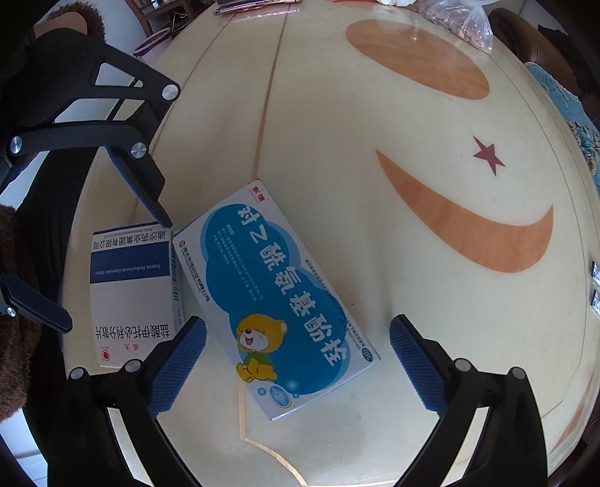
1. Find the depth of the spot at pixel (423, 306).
Roughly 114 mm.
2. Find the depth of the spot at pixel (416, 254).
Roughly 120 mm.
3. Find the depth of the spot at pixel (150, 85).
Roughly 61 mm.
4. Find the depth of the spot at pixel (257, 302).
Roughly 101 mm.
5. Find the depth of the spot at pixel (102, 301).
Roughly 103 mm.
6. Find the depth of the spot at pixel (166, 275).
Roughly 108 mm.
